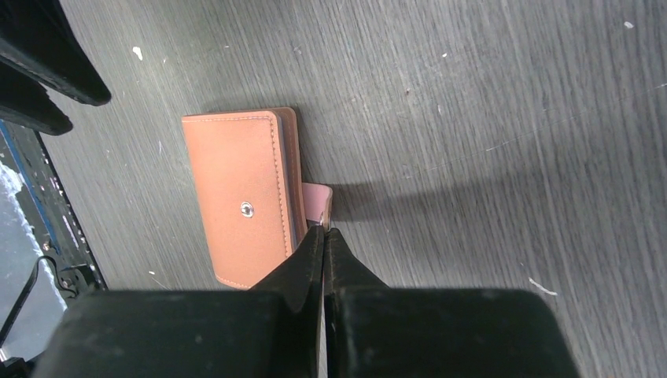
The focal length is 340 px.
Is the arm lined up on the card holder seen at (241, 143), give or take 0.02 m?
No
Is the blue strip on the left or right of the gripper as seen in the photo?
Left
How far forward, along the gripper's axis, is the blue strip from the tips of the jaws?
0.141 m
